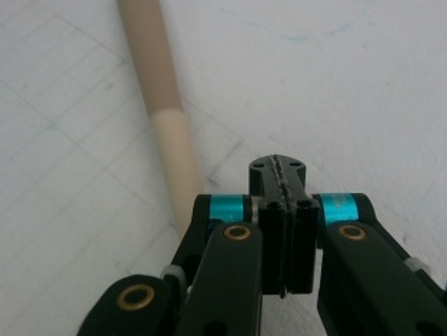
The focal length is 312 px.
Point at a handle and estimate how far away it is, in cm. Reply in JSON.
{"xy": [161, 100], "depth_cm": 14.4}
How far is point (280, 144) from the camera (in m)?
0.134
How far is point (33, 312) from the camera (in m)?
0.111
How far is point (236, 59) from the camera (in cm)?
15.5
